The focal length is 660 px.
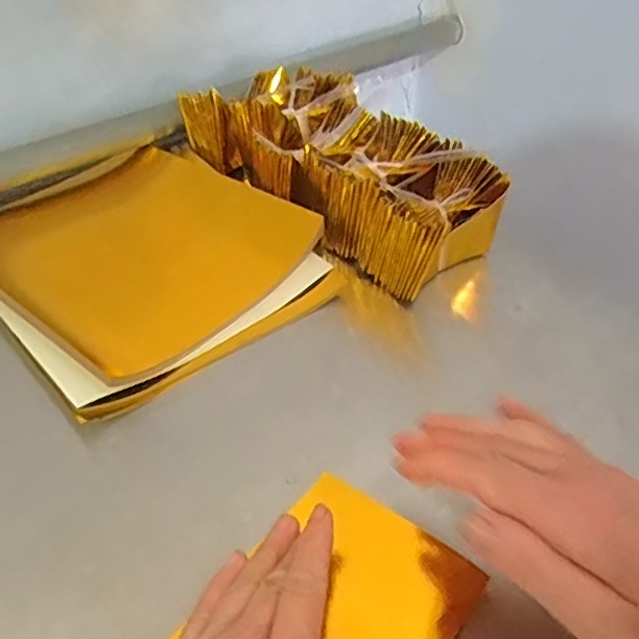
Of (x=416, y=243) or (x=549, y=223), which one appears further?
(x=549, y=223)

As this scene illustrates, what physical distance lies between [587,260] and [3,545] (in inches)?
28.77

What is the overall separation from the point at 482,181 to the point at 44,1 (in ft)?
1.342

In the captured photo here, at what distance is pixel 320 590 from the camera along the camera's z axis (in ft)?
0.994

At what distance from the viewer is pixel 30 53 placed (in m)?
0.592

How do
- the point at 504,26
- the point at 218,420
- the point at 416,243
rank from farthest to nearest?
1. the point at 504,26
2. the point at 416,243
3. the point at 218,420

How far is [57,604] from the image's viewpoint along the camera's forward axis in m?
0.339

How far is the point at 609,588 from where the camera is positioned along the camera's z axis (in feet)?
0.825

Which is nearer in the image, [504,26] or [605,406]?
[605,406]

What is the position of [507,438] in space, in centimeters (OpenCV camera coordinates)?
(8.8, 5.5, 30.7)

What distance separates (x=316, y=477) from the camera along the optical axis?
15.18 inches

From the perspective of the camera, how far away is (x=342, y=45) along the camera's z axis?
89.4cm

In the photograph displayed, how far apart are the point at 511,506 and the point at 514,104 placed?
2.138ft

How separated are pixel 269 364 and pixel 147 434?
0.093 m

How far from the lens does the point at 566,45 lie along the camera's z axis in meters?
0.700

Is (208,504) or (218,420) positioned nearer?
(208,504)

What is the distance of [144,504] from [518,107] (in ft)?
2.154

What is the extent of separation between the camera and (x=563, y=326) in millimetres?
458

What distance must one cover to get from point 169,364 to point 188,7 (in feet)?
1.241

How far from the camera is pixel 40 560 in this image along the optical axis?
1.162ft

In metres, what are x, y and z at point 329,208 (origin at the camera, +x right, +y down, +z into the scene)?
(0.008, -0.086, 0.514)

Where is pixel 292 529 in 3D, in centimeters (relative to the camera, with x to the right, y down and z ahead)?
(-1.4, 11.2, 35.0)

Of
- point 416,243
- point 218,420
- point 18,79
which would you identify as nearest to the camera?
point 218,420
